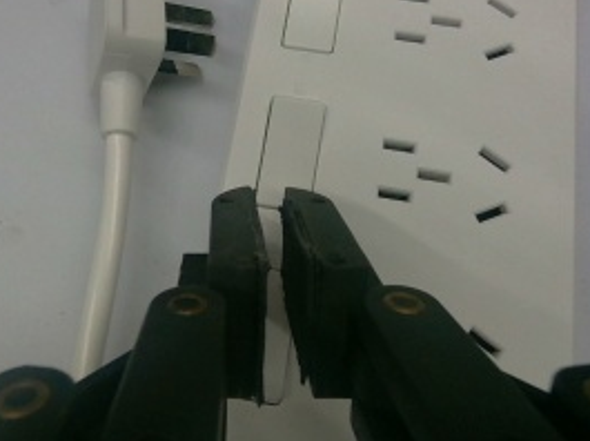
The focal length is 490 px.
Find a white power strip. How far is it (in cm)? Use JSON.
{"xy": [406, 116], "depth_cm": 12.1}
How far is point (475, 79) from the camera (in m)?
0.123
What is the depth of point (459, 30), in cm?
12.6
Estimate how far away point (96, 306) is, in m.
0.116
